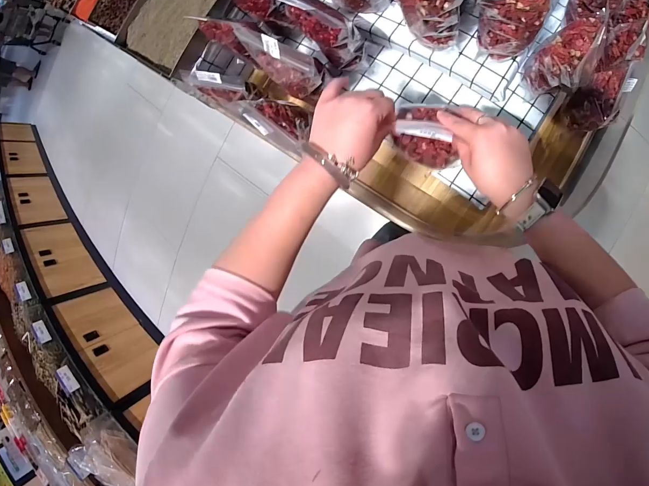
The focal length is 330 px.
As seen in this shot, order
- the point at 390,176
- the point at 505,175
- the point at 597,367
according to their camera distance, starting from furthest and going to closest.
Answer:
the point at 390,176 > the point at 505,175 > the point at 597,367

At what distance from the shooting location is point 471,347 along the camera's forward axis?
0.171 meters

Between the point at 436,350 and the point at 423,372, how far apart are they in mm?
16

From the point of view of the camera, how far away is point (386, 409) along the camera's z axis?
16.0 cm

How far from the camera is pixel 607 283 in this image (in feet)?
0.748

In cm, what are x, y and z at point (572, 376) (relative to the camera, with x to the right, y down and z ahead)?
(14.8, 8.7, 15.0)

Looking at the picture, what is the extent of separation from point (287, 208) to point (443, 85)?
375mm

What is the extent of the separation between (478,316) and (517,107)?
0.425 metres

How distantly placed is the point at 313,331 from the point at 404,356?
60 mm

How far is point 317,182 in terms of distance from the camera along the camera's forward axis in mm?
314

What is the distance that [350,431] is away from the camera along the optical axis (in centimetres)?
15.4

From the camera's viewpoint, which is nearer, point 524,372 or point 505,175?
point 524,372

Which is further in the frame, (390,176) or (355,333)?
(390,176)

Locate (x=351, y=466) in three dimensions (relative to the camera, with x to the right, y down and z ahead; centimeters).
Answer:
(0.7, 11.2, 14.0)

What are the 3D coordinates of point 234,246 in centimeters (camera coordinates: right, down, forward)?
(-9.4, 0.3, 33.6)

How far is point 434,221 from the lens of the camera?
61.0 cm

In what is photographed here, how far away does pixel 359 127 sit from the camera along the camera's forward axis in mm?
301

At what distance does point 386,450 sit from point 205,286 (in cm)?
22.7

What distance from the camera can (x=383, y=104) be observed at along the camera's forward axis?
304 mm

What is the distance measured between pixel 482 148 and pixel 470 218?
33.4cm

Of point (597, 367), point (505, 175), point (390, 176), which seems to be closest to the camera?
point (597, 367)

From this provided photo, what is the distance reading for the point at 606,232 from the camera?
1050 millimetres
